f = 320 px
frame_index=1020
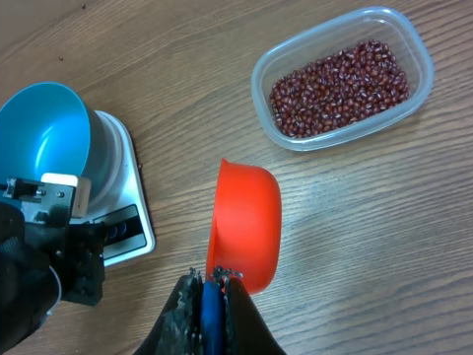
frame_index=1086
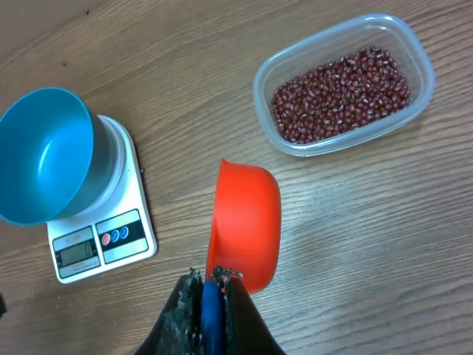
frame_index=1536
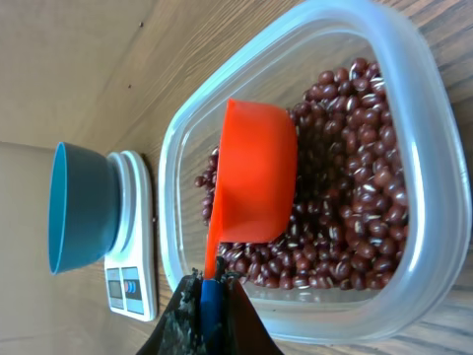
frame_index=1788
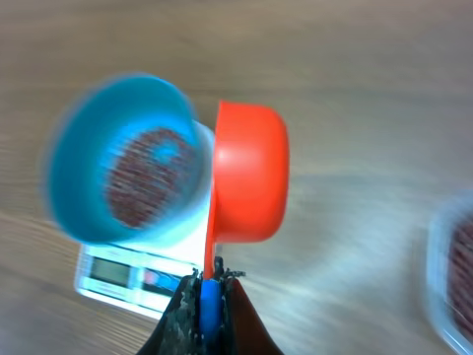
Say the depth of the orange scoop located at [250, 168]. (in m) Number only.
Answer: 0.111
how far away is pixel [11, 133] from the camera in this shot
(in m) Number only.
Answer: 0.506
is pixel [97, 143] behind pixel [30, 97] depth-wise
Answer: No.
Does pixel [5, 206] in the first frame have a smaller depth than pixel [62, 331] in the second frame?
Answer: Yes.
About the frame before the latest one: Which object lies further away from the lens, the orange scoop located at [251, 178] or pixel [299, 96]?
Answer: pixel [299, 96]
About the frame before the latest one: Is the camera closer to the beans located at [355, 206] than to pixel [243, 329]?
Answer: No.
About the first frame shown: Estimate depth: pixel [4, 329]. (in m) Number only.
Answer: 0.222
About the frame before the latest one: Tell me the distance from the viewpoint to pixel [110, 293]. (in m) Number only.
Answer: 0.458
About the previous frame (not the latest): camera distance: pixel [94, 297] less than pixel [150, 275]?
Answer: No.
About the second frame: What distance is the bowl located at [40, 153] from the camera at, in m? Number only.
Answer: 0.428
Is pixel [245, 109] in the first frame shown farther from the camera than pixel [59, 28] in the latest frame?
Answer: No.
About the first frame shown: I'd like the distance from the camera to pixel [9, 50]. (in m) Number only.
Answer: 0.557
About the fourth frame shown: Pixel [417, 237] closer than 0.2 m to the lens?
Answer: No.
